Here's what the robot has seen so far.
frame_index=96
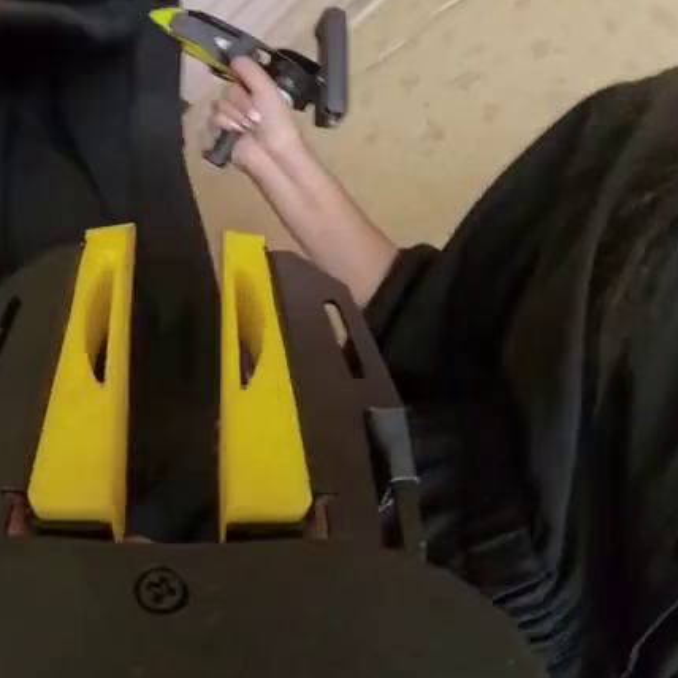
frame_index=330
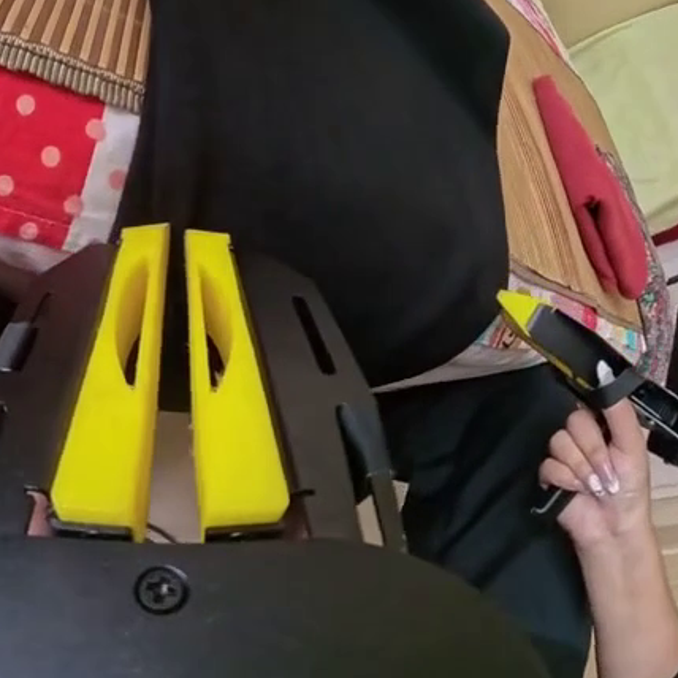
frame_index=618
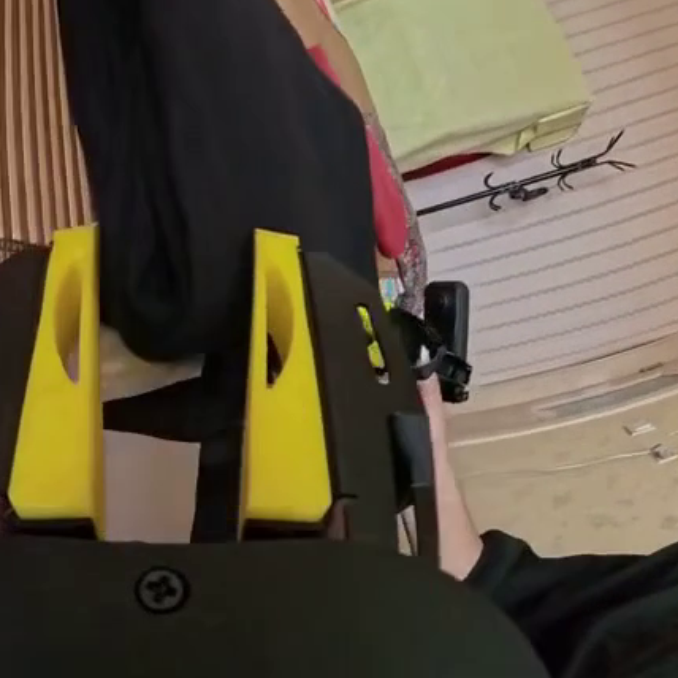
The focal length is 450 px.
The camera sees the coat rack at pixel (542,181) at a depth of 89.7 inches.
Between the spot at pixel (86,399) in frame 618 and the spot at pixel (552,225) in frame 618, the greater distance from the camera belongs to the spot at pixel (552,225) in frame 618.
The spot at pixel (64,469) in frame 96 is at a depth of 2.4 inches.
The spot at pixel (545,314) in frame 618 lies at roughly 96.3 inches from the camera.
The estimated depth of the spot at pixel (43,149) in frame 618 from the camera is 5.1 inches.
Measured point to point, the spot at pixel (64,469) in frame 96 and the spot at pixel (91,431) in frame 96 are 0.3 inches apart.
